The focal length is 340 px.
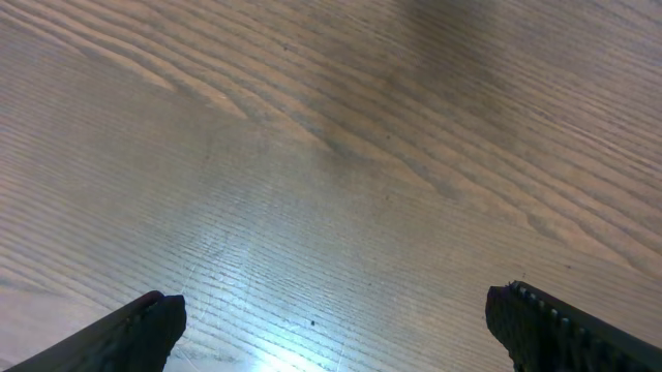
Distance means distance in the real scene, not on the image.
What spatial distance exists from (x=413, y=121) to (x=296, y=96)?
0.095 meters

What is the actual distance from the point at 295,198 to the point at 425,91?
135 millimetres

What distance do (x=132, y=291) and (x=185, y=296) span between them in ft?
0.137

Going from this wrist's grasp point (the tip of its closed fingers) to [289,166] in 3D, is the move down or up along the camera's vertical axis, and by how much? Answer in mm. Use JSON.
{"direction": "up", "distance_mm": 49}

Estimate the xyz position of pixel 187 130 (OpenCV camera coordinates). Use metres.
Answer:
(-0.115, -0.044, 0.263)

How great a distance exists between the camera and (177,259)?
0.264 metres

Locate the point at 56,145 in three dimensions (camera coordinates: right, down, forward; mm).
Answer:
(-218, -33, 260)

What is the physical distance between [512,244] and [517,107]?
11.1 centimetres

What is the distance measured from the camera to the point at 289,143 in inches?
10.46

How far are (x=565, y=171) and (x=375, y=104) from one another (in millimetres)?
165

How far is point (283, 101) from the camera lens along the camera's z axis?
26.5 cm

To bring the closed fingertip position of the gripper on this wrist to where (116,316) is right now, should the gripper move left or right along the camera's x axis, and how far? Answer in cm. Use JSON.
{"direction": "left", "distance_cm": 4.7}

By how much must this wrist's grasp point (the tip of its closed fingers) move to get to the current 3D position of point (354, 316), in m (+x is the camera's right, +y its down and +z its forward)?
(0.017, 0.071, 0.174)

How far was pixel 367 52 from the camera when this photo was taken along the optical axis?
0.267m

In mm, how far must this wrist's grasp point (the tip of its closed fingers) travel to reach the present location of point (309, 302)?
183

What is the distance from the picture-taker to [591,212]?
274mm

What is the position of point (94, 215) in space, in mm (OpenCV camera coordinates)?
(-188, 23, 261)

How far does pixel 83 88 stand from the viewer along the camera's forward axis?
0.260 m

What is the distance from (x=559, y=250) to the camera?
0.898 feet

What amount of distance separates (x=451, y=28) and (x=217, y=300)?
0.287 m

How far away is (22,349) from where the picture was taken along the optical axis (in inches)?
10.28

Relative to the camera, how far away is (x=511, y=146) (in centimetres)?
27.2
